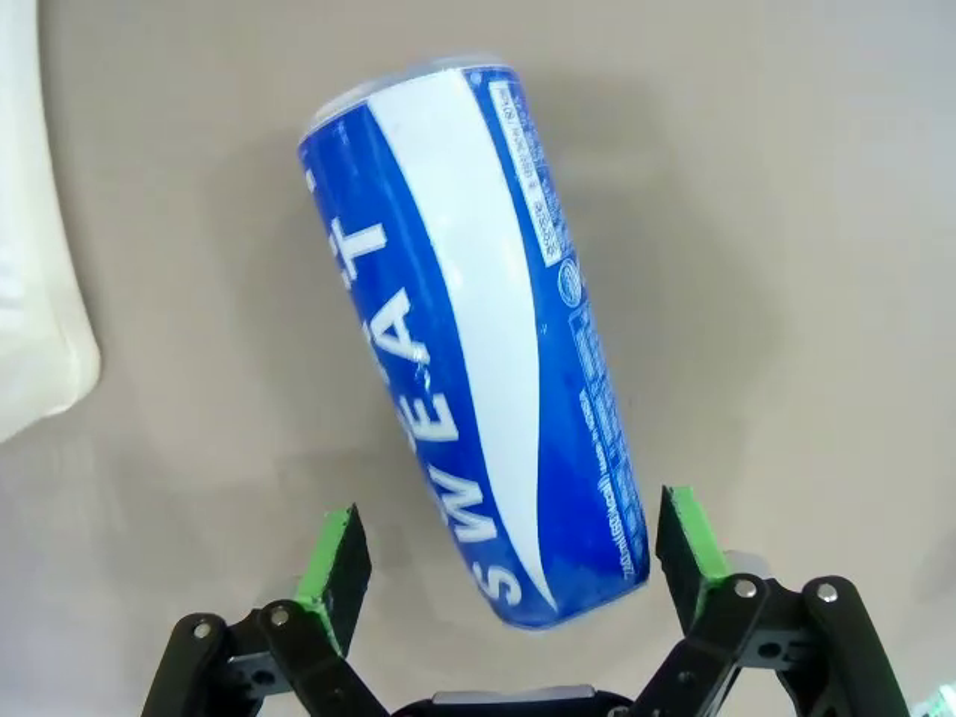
The can at (x=471, y=342): how wide, in centimetres?
4.4 centimetres
